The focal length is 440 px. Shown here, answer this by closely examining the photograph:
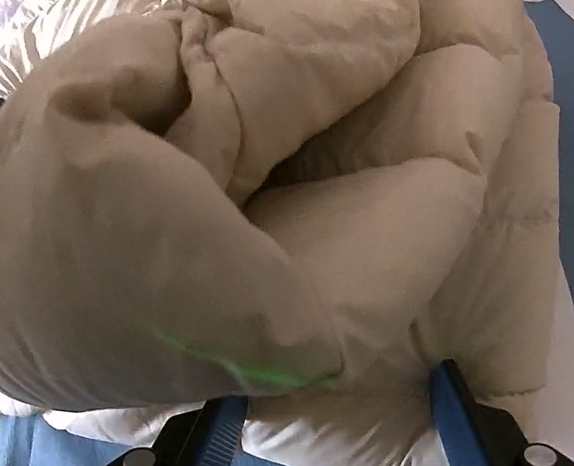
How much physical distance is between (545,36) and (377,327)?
298 mm

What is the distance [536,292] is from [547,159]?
0.035 meters

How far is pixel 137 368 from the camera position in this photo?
0.237ft

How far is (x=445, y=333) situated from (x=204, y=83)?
0.265 ft

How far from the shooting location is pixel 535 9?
289mm

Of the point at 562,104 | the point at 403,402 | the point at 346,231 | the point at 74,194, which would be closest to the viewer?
the point at 74,194

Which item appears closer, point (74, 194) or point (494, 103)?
point (74, 194)

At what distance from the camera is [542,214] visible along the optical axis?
99 mm

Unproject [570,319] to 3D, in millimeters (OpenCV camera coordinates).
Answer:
(106, 32, 140)

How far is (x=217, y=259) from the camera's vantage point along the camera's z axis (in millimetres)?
69

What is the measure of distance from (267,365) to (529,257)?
0.071m

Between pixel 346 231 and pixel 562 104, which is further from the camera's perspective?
pixel 562 104

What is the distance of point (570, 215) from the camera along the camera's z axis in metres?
0.170

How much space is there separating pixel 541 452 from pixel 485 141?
0.224 feet

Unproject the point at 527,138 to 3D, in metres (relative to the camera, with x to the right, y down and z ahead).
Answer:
(0.062, -0.026, 0.103)

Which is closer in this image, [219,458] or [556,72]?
[219,458]

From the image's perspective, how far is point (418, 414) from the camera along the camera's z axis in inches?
4.26

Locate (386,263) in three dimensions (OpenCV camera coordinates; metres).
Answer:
(0.019, 0.006, 0.082)

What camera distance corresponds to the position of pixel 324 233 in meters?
0.087

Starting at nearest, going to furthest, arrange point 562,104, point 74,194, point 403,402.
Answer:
point 74,194 → point 403,402 → point 562,104

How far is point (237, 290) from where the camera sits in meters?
0.070

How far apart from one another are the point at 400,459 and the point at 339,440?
1.8 centimetres

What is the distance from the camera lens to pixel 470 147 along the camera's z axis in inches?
3.61
